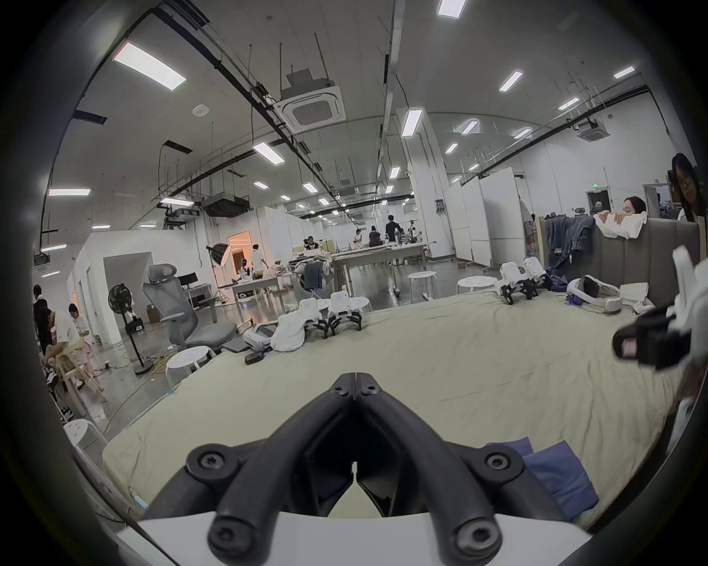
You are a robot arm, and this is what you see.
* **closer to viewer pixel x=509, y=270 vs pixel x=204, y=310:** pixel x=509, y=270
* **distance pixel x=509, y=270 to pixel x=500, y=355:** 2 ft
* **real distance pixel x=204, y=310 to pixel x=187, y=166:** 16 ft
